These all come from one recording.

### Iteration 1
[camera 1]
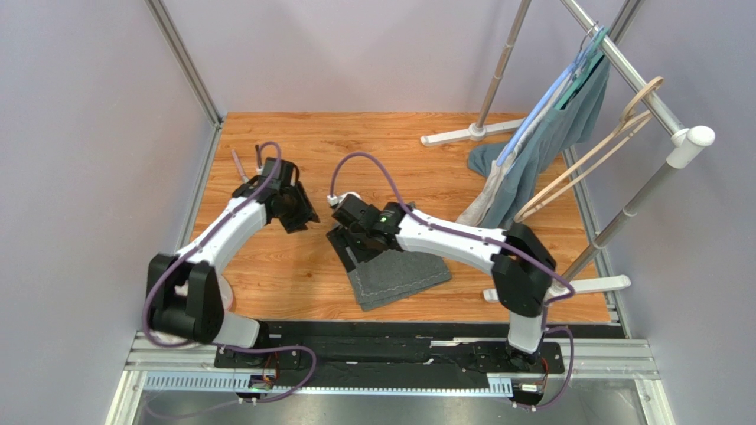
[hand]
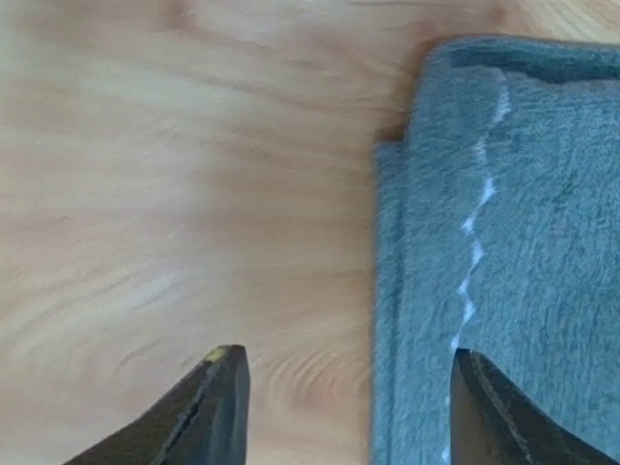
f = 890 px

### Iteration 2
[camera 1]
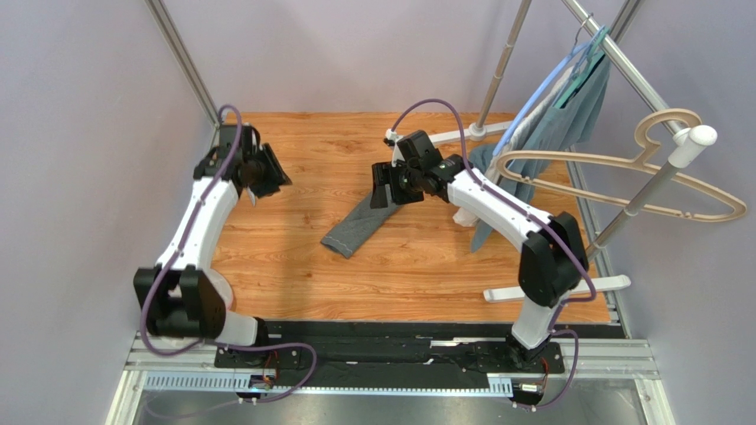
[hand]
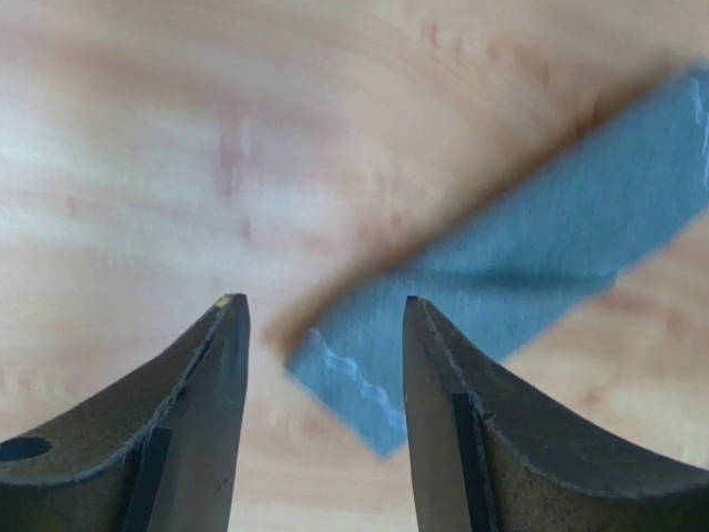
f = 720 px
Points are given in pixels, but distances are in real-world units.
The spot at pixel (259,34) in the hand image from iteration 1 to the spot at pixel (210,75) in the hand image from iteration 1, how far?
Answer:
0.6 inches
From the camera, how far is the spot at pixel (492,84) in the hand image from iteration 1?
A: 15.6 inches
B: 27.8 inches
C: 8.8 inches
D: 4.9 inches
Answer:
C
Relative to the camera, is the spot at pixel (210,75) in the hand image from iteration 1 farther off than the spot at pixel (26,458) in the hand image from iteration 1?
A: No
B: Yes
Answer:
A
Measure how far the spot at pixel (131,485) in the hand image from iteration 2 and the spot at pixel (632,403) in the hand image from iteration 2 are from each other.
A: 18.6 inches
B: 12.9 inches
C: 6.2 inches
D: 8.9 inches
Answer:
A
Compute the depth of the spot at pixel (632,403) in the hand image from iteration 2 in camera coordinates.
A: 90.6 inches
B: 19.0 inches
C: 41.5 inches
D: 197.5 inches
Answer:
B
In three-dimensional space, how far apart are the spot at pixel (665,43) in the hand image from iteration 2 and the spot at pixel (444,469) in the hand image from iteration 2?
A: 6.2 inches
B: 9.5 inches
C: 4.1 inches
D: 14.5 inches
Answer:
D
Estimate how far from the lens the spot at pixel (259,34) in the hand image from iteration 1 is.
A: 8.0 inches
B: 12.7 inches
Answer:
A
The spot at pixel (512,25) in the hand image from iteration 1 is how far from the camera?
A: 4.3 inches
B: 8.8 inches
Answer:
B
